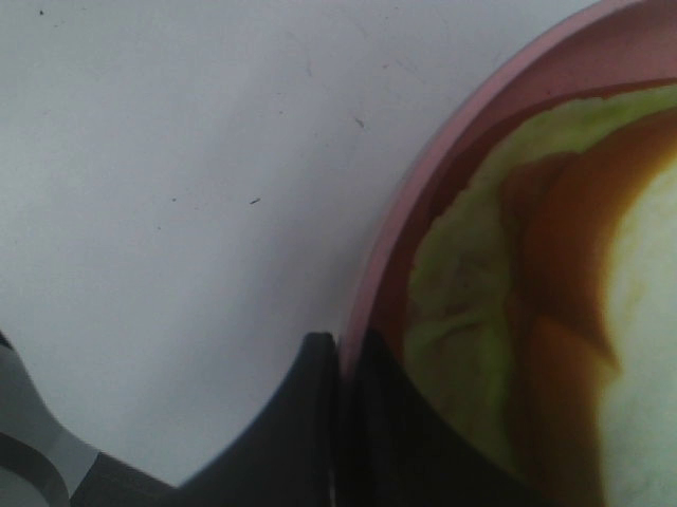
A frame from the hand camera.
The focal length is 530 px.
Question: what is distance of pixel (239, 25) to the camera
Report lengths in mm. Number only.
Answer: 209

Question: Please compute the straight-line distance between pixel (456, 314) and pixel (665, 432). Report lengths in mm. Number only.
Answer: 47

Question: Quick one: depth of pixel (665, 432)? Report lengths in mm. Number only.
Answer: 109

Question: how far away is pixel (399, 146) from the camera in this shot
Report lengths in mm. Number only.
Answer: 227

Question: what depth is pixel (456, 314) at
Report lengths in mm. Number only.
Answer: 125

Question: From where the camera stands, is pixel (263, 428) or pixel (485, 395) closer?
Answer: pixel (263, 428)

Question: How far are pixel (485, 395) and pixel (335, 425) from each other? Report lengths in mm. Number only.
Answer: 39

